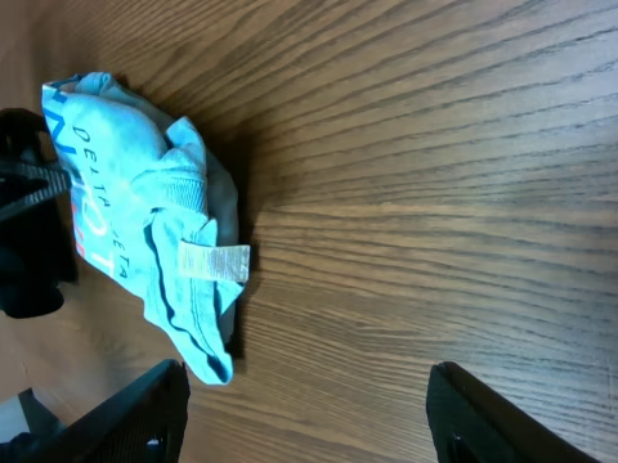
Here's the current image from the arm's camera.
> How far off is the surface at [110, 80] from whoever took this picture?
32.5 cm
> I want the one farther from the camera, the surface at [397, 157] or the surface at [227, 237].
the surface at [227, 237]
> How far does the surface at [21, 367] lie from the point of view of this shot?
89.6 cm
> How do the surface at [447, 440] and the surface at [318, 57] compare, which is closer to the camera?
the surface at [447, 440]
> What's the depth of the surface at [529, 32] in this frame?
16.0 cm
